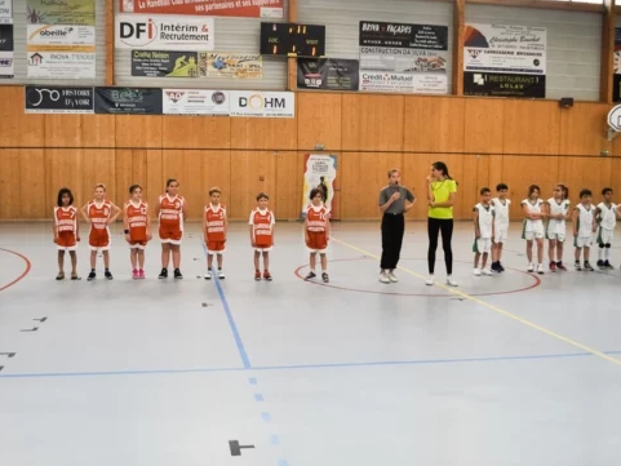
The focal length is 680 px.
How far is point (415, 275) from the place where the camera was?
1146 cm

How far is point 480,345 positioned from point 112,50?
720 inches

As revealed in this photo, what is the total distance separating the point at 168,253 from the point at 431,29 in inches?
636

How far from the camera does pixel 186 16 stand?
22.0 meters

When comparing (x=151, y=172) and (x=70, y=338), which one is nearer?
(x=70, y=338)

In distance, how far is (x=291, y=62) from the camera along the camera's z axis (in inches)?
891

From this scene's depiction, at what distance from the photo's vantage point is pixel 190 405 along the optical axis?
4.79 meters

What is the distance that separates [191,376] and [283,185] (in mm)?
17893

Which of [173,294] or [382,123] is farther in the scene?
[382,123]

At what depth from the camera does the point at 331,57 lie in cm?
2310

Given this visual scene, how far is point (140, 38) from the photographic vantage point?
21748 millimetres

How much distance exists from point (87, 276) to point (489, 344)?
677cm

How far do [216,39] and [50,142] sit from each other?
635cm

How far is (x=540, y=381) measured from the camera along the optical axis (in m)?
5.51

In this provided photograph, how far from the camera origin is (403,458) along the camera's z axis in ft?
13.0

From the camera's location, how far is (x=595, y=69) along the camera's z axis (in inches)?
1005

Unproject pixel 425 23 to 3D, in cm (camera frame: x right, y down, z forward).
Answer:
(400, -728, 2373)

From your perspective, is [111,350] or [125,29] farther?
[125,29]

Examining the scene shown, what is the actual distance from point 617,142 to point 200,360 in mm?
23620

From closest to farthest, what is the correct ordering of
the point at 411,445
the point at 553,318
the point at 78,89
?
the point at 411,445, the point at 553,318, the point at 78,89

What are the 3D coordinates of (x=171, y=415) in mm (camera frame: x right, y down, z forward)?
(-956, 1249, 4601)

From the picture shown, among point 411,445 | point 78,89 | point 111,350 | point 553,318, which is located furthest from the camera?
point 78,89

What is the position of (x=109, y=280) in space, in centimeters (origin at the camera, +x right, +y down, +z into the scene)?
(-316, 75, 1051)
